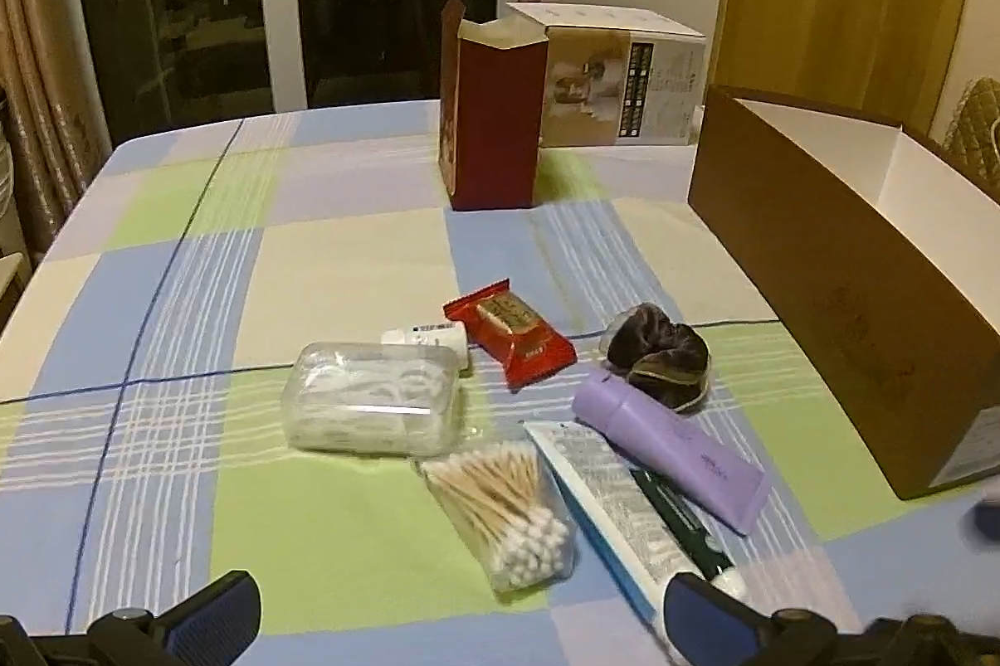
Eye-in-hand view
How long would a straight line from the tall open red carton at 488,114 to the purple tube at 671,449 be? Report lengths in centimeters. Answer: 29 centimeters
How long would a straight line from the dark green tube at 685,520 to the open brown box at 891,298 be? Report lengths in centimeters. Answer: 18 centimeters
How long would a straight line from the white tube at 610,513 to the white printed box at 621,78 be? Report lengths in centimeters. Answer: 48 centimeters
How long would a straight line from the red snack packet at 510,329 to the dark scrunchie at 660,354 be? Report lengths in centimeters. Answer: 8 centimeters
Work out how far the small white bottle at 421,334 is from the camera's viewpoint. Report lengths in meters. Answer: 0.34 meters
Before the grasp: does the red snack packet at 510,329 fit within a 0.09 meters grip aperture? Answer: yes
